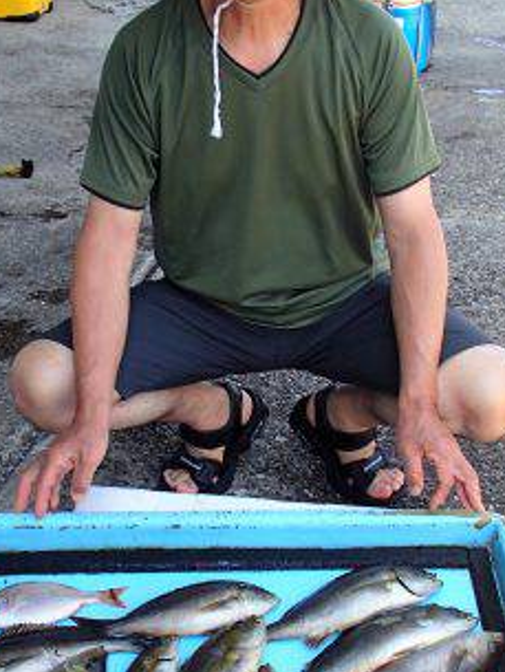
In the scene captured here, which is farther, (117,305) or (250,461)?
(250,461)

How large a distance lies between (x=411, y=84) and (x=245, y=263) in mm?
508

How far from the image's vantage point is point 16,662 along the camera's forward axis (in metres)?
1.68

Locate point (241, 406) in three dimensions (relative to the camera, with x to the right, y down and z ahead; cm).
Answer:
(-3, 18, 257)

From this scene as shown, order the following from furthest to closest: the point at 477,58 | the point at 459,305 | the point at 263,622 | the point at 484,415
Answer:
the point at 477,58, the point at 459,305, the point at 484,415, the point at 263,622

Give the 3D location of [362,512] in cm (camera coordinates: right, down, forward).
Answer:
(21, 34, 197)

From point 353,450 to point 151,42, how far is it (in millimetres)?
1041

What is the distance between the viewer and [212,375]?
94.9 inches

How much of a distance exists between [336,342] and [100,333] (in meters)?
0.54

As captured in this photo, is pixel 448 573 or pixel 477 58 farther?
pixel 477 58

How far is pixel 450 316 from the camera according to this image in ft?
7.74

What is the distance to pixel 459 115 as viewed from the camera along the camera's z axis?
556 cm

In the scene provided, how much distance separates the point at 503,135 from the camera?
206 inches

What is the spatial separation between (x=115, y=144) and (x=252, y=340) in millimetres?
525

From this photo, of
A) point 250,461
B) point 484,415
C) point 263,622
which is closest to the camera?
point 263,622

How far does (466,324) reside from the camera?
2328 mm

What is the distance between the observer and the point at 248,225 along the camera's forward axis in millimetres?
2248

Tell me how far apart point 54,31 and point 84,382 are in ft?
18.0

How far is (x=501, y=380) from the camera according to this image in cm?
214

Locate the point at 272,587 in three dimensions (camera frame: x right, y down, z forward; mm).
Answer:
(37, 461, 1887)

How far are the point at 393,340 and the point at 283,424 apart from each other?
24.3 inches

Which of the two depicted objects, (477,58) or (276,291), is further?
(477,58)

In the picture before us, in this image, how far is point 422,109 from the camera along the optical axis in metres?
2.28
